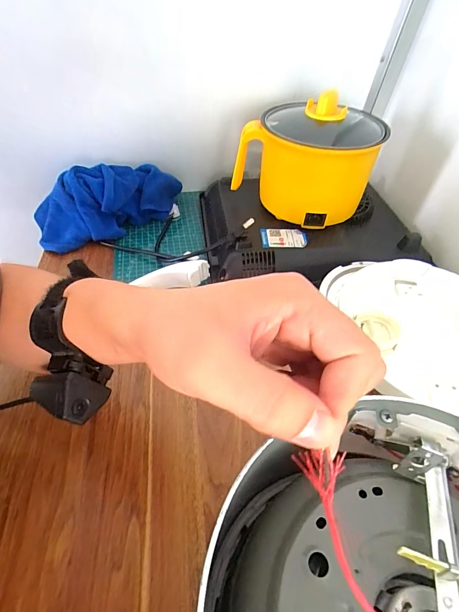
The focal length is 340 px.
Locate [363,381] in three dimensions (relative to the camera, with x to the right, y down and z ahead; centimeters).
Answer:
(5.6, 3.1, 14.0)

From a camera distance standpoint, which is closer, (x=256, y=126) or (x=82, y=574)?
(x=82, y=574)

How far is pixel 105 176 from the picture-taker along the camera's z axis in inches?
21.33

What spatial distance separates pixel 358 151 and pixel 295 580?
1.424 feet

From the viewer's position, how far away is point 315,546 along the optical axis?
169 mm

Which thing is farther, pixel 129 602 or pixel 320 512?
pixel 129 602

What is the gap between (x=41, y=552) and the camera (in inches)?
10.80

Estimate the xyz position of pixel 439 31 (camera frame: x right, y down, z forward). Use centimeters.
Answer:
(30.3, -39.8, 48.6)

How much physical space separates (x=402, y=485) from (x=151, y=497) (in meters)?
0.215

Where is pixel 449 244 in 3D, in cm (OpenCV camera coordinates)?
(32.1, -9.0, 49.0)

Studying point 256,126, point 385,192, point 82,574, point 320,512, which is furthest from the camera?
point 385,192

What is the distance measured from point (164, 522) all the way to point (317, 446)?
0.726 ft

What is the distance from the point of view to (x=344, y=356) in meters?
0.143

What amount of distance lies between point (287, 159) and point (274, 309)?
14.51 inches

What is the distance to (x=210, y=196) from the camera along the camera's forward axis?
0.614 metres

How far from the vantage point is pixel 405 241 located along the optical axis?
498 mm

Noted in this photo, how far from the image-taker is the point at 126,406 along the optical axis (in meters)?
0.366

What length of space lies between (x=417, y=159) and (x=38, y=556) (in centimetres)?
73.1

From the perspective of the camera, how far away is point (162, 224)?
1.935 ft

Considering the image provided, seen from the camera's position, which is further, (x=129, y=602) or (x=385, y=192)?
(x=385, y=192)

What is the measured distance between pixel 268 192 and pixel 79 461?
42.8 cm

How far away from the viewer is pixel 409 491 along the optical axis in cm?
18.9

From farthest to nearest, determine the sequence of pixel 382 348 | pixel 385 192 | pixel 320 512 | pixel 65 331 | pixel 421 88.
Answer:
pixel 385 192 > pixel 421 88 > pixel 382 348 > pixel 65 331 > pixel 320 512
